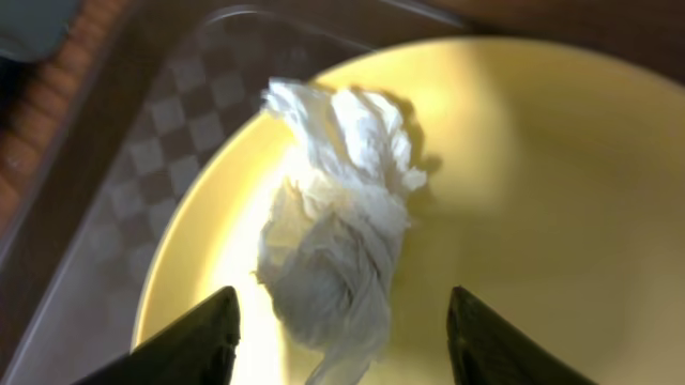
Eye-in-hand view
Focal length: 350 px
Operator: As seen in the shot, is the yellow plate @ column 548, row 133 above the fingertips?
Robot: Yes.
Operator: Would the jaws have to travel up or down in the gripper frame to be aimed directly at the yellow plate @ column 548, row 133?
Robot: Move up.
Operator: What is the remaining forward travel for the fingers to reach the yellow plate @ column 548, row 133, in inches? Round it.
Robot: That'd be 1 inch.
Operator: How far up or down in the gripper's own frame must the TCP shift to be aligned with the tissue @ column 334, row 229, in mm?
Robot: Go 24 millimetres up.
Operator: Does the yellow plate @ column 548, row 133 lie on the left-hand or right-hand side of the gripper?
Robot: Pretty sure it's right.
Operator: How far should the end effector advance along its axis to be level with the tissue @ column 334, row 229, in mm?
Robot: Roughly 8 millimetres ahead of the tips.
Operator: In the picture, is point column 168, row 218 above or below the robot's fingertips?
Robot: In the picture, point column 168, row 218 is above the robot's fingertips.
